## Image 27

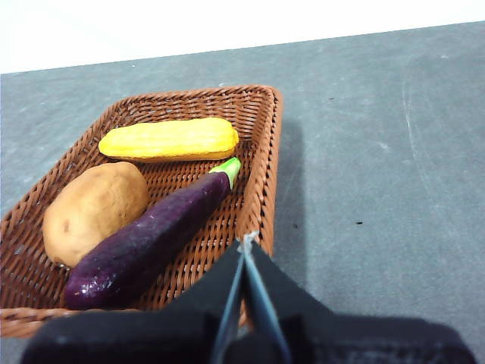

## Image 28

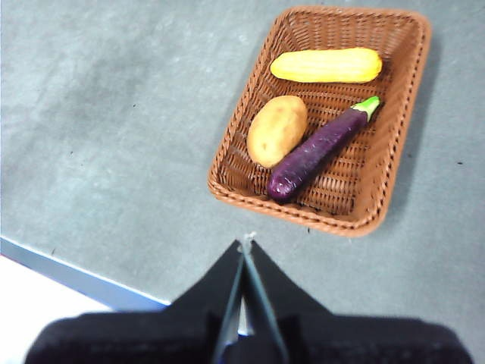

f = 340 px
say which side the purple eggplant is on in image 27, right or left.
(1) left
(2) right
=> (1)
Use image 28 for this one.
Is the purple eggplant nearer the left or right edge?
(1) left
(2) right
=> (2)
